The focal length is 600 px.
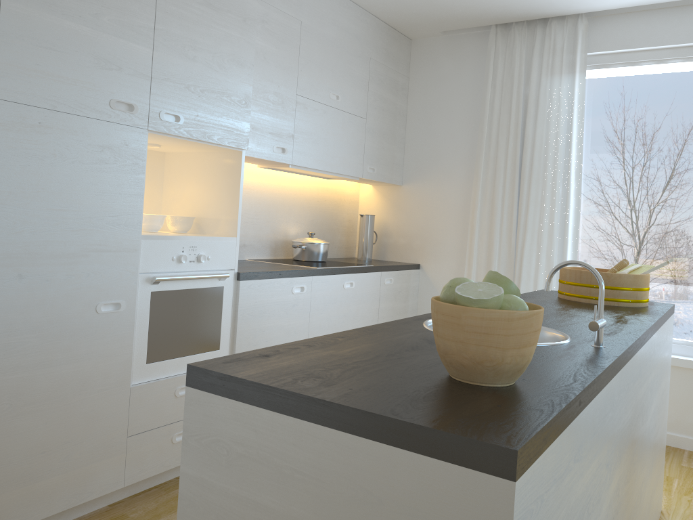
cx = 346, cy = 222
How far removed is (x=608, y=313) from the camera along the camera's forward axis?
225 cm

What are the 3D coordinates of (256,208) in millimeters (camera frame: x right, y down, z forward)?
(-585, -86, 3879)

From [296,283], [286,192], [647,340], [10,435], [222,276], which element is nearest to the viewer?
[647,340]

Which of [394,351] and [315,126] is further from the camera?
[315,126]

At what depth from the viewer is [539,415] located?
908mm

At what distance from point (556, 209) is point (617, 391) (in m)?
2.70

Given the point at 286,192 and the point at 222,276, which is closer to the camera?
the point at 222,276

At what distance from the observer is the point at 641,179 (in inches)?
153

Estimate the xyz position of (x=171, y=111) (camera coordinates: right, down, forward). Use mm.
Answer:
(-737, -467, 2523)

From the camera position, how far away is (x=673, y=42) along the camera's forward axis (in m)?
3.73

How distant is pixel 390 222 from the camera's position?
187 inches

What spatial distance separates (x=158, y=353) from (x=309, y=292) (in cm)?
106

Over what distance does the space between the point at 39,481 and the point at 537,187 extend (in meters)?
3.28

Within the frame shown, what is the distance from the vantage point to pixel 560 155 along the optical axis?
13.1 feet

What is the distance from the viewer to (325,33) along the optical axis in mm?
3757

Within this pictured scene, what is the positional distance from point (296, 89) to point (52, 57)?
65.0 inches

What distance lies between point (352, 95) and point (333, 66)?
275mm

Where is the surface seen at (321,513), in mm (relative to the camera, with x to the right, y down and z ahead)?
(-38, 442, 909)

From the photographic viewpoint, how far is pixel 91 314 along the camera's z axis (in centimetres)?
226

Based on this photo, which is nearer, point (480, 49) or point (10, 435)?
point (10, 435)

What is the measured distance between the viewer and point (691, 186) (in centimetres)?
373

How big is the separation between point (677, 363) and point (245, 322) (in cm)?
260

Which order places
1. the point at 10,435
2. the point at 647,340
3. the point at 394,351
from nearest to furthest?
the point at 394,351, the point at 647,340, the point at 10,435
